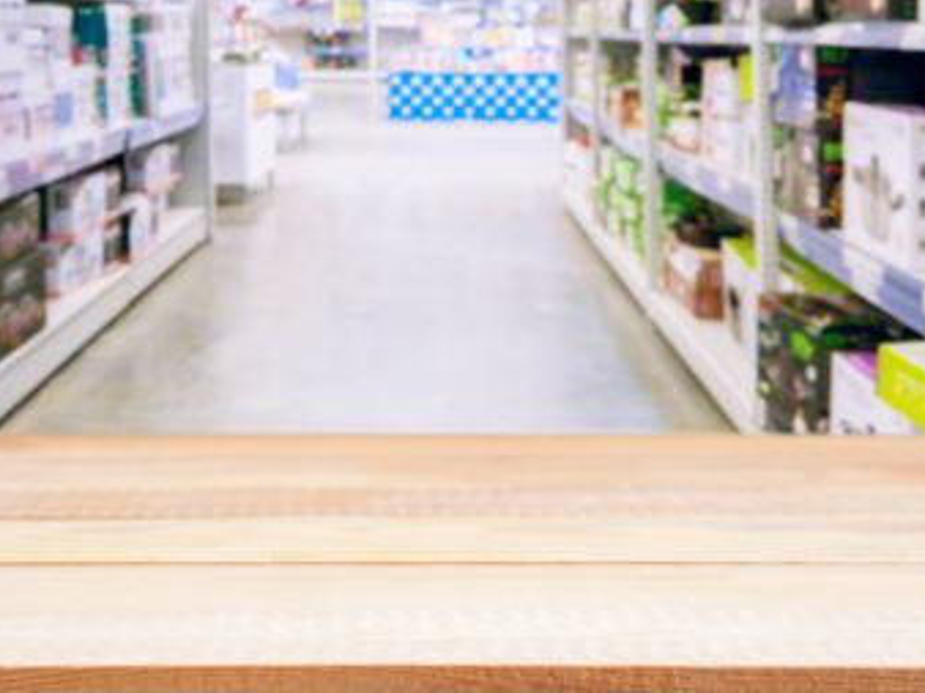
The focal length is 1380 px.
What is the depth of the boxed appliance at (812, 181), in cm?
277.3
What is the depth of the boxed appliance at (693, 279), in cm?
414.1
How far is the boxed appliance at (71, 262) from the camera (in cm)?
448.8
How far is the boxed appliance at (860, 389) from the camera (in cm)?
238.1
